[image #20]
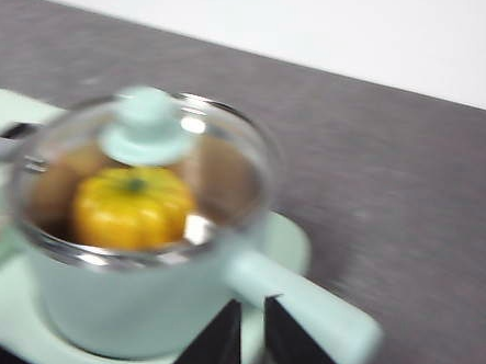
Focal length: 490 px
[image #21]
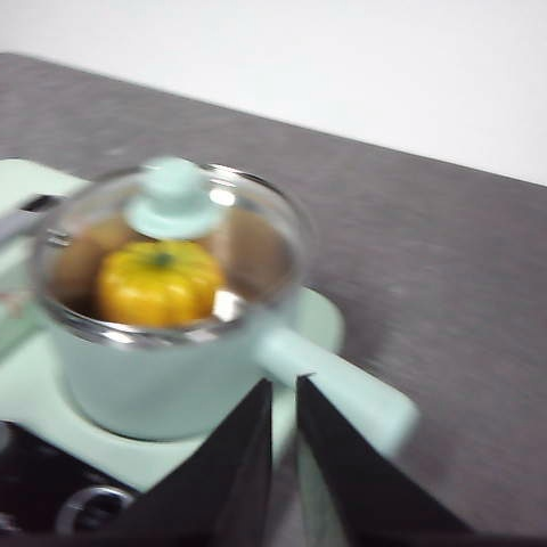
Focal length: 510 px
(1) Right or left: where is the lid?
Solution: Left
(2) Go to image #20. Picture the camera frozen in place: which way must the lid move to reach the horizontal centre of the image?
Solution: Right
